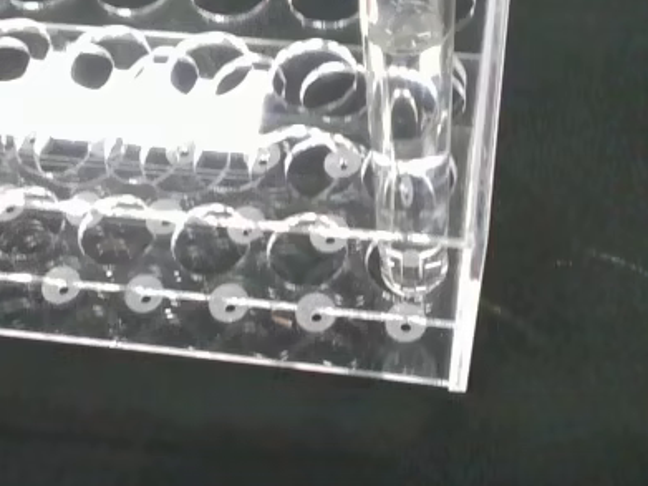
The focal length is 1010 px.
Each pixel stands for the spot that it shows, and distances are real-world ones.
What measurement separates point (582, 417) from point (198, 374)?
9.8cm

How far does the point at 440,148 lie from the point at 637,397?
0.089m

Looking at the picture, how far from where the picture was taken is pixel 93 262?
9.80 inches

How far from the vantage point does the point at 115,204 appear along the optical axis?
24.2cm

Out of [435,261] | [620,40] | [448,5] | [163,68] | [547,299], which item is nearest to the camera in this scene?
[448,5]

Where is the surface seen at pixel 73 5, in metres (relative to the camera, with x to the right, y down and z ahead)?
(-0.061, -0.058, 0.249)

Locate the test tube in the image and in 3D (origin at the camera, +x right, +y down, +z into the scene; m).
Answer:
[408, 108], at (0.017, -0.027, 0.204)

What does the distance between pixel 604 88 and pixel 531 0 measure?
4.1 cm

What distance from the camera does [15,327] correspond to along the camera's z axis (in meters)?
0.273

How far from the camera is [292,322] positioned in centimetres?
26.7

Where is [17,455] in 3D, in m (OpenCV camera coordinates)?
(-0.078, 0.054, 0.254)

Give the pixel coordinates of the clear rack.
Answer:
(115,174)

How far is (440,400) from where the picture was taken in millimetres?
256

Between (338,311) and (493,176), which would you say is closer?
(338,311)

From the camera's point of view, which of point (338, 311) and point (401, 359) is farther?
point (401, 359)

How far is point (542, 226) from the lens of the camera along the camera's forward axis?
0.283 meters

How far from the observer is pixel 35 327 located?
0.273m

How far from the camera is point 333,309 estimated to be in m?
0.239

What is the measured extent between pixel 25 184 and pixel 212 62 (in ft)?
0.180
